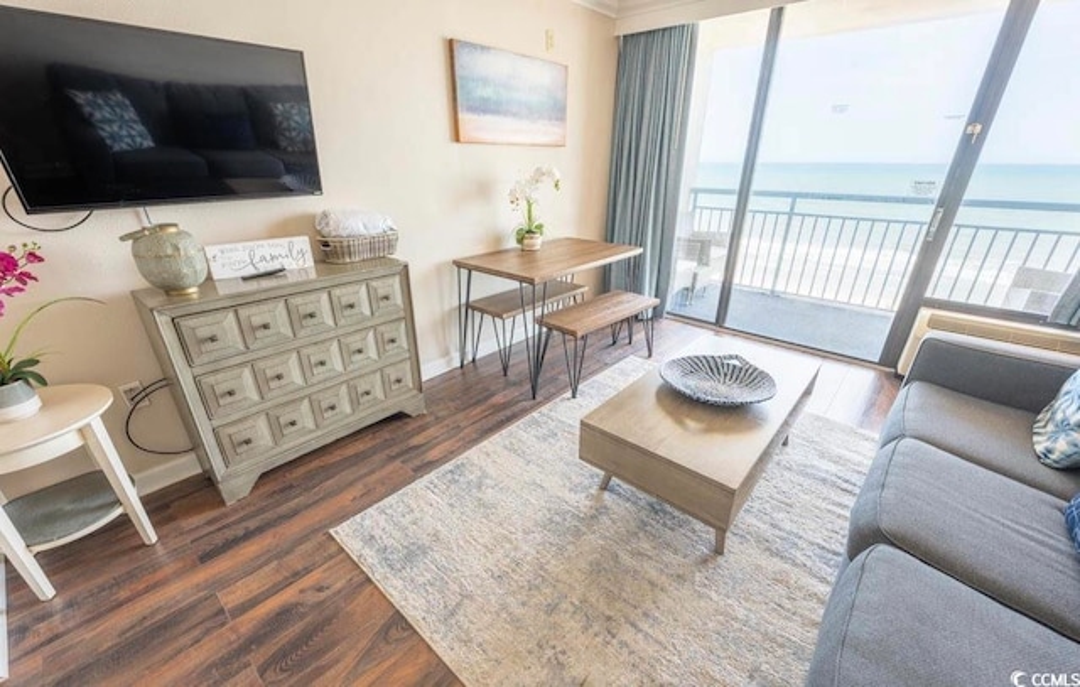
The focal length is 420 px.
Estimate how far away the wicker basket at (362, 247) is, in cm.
197.9
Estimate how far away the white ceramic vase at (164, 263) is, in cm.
144.6
